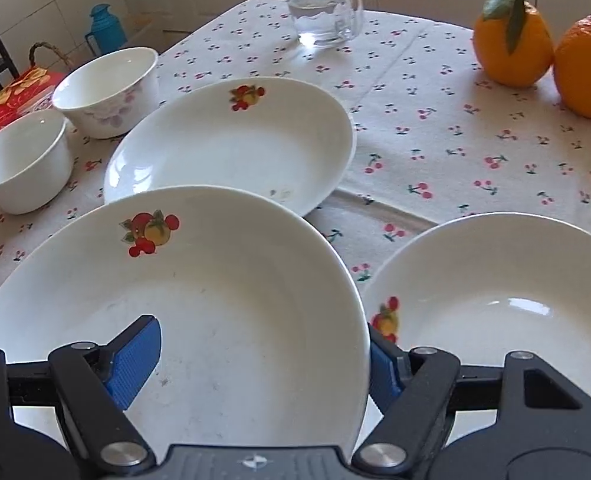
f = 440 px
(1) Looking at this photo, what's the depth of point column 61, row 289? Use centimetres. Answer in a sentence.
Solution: That's 17.0 cm.
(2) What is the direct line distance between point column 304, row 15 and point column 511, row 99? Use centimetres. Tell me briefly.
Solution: 22.1 cm
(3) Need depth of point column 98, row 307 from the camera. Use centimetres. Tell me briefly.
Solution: Roughly 17.3 cm from the viewpoint.
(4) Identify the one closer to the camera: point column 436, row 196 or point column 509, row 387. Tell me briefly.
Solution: Looks like point column 509, row 387.
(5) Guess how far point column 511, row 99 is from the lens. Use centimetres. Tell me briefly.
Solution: 33.7 cm, roughly.
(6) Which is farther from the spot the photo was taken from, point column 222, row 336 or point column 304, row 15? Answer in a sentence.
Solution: The farther one is point column 304, row 15.
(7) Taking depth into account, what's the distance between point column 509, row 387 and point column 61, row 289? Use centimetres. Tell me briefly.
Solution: Estimated: 17.2 cm.
